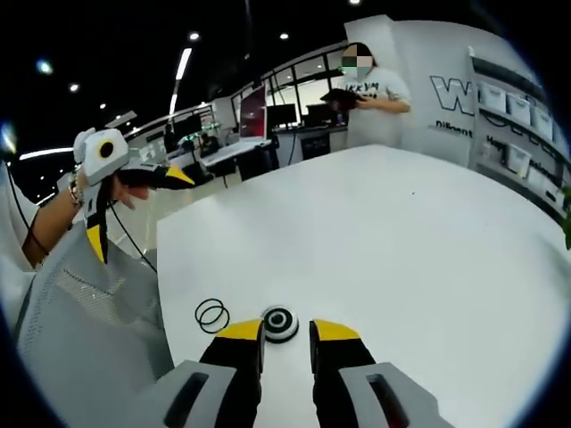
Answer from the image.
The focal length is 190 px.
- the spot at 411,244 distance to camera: 26.1 centimeters
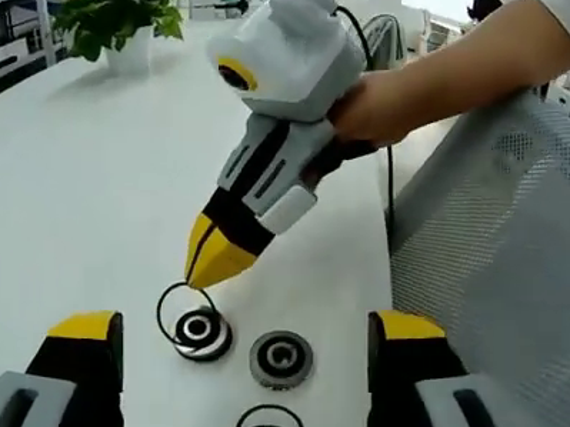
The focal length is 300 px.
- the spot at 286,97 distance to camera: 15.2 centimeters
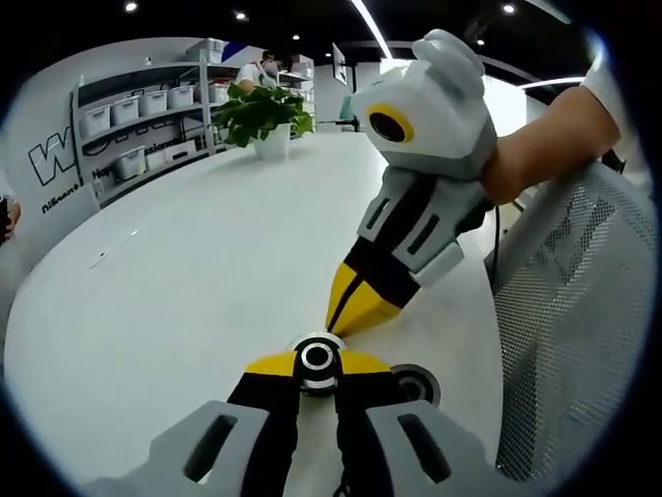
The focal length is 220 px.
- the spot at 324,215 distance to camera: 32.3 centimeters
